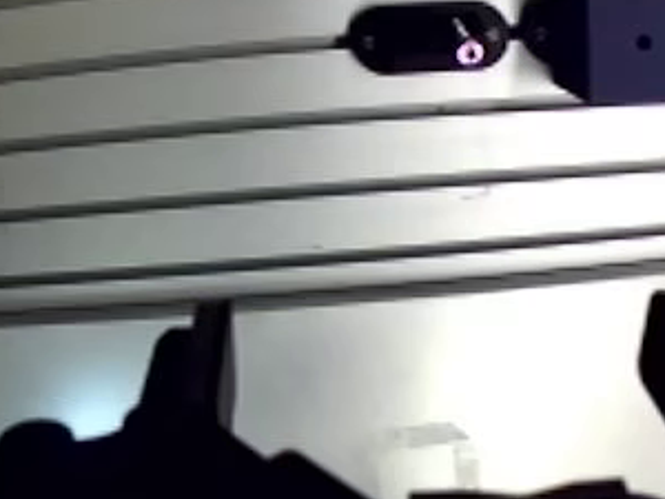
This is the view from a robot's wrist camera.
In the real scene, point (169,60) and the dark blue block seen at (606,63) are separated by 11 inches, point to point.
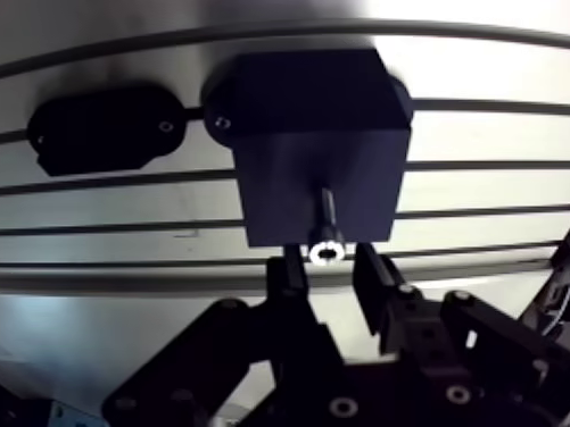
In the real scene, the dark square block seen at (315,136) and the slotted table seen at (522,81) are separated by 6 inches, point to point.
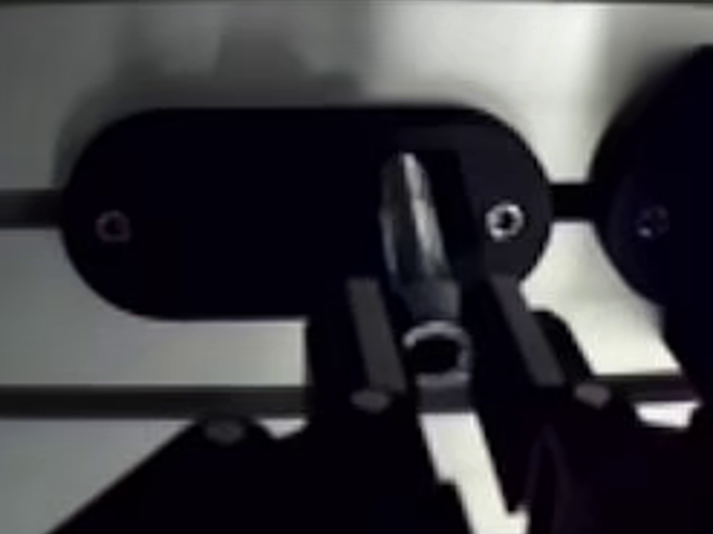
In the real scene, point (598,359) and the black oval holder seen at (232,215) are separated by 4 inches, point to point.
